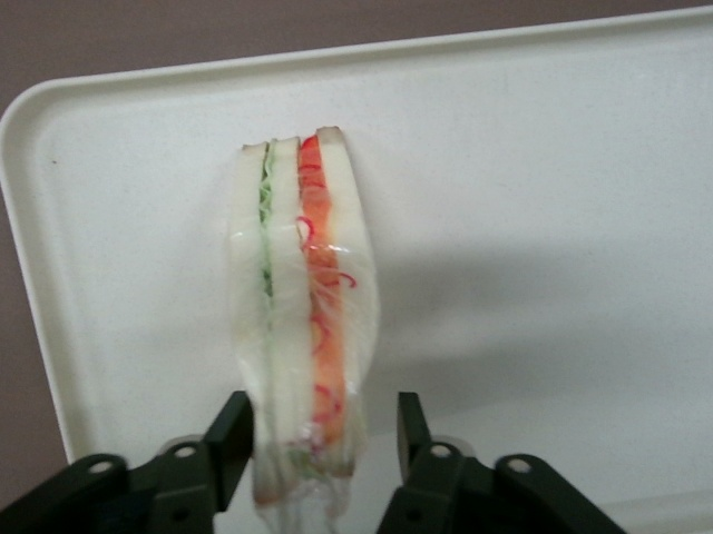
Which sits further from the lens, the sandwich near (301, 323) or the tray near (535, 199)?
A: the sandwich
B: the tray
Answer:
B
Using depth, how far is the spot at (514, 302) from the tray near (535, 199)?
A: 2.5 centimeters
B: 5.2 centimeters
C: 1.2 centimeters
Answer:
B
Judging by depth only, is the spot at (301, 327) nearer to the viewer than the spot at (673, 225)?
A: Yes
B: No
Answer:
A
